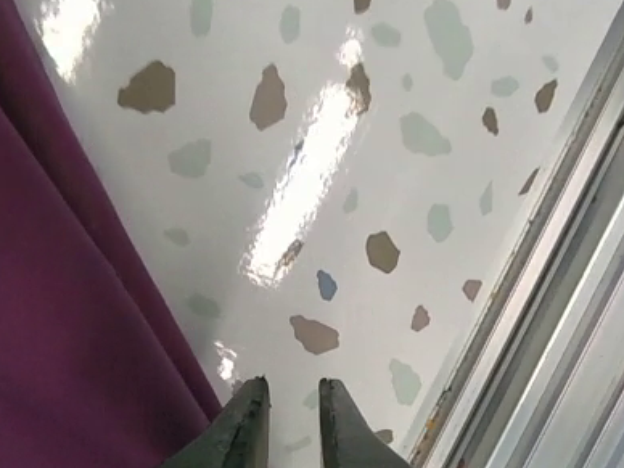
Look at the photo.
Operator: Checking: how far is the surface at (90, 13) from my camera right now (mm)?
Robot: 199
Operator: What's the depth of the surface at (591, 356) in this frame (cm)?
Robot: 26.3
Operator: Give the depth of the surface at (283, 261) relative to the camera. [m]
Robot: 0.224
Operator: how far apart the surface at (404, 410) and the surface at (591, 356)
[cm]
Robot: 8.8
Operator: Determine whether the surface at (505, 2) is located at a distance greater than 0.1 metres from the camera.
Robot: Yes
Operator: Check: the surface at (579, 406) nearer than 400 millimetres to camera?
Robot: Yes
